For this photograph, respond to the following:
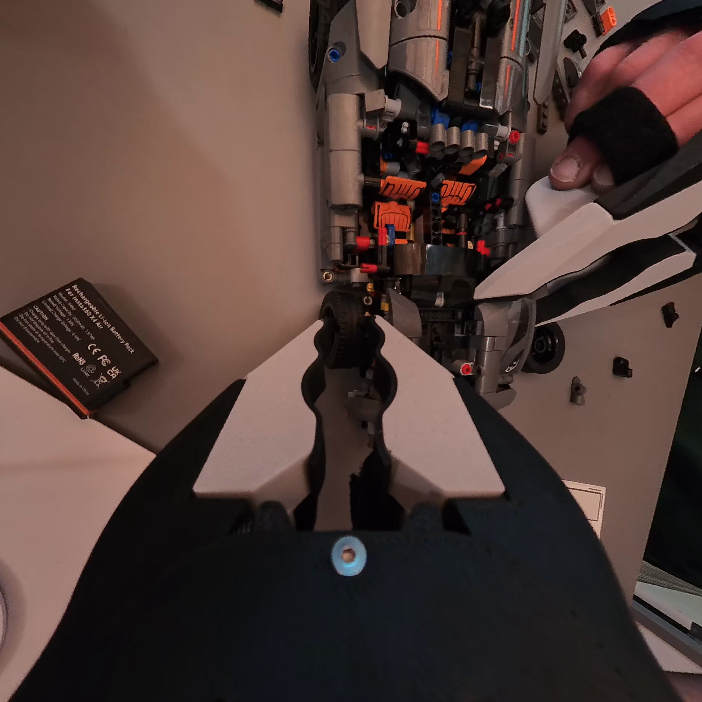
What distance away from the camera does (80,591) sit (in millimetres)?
49

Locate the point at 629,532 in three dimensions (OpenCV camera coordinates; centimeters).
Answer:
(25.1, 16.4, 26.6)

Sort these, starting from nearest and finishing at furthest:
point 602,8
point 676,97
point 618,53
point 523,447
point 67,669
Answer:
point 67,669, point 523,447, point 676,97, point 618,53, point 602,8

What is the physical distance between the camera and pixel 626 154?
0.129 metres

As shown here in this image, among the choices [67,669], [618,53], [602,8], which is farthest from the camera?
[602,8]

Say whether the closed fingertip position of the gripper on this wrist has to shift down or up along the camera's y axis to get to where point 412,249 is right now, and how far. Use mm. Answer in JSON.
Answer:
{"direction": "up", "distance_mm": 36}

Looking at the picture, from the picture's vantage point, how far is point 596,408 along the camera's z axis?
0.255 metres

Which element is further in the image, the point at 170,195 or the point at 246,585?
the point at 170,195

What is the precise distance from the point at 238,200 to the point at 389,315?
113mm

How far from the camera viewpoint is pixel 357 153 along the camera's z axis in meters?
0.138

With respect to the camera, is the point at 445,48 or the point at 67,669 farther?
the point at 445,48

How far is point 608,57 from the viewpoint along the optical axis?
0.490ft

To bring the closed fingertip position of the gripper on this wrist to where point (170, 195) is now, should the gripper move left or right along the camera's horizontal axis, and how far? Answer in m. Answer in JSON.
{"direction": "left", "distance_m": 0.098}

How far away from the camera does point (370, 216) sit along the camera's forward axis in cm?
16.7

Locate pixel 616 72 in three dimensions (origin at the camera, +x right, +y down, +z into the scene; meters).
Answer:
(0.129, -0.136, 0.144)

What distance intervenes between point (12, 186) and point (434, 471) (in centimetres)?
22.1

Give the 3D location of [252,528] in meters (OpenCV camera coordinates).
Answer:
(-0.021, 0.037, 0.062)

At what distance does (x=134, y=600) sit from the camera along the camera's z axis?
0.045 meters

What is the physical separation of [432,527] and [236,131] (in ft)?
0.699

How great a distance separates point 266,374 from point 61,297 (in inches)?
4.66

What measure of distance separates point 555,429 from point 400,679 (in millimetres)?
260

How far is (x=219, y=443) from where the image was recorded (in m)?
0.073

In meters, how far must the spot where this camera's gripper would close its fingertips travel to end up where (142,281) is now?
0.113

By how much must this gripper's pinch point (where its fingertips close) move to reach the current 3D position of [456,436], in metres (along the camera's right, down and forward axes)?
(0.027, 0.037, -0.077)

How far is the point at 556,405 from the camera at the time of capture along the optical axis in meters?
0.242

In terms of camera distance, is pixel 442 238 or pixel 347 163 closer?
pixel 347 163

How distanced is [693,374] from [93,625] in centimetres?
49.0
